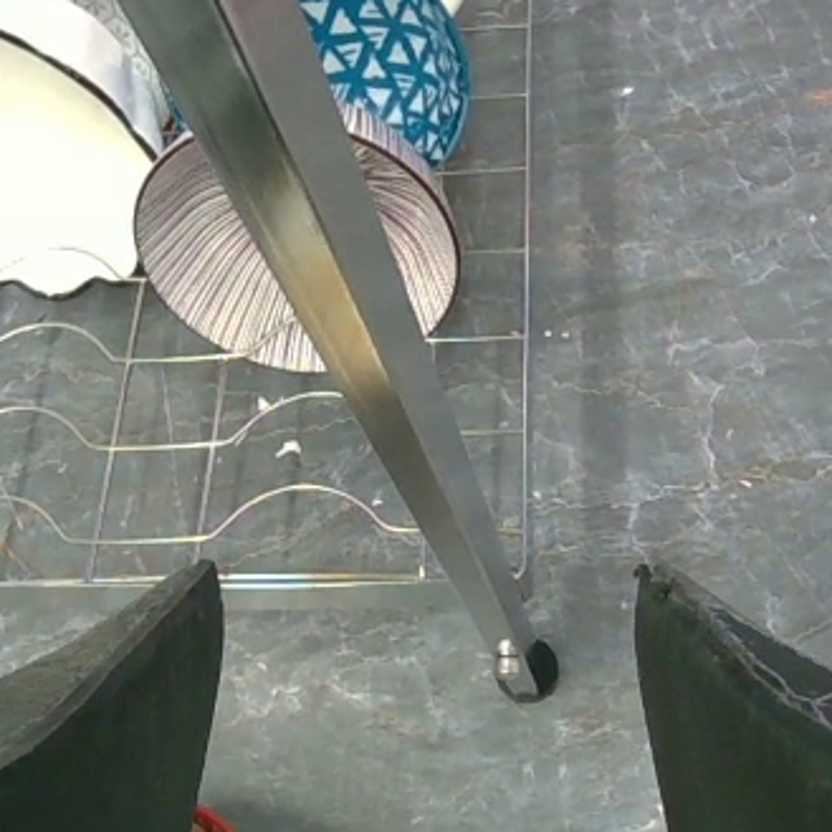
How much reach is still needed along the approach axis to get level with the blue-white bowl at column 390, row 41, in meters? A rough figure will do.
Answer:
roughly 0.28 m
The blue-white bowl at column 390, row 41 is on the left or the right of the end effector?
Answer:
left
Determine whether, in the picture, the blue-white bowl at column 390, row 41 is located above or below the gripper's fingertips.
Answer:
above
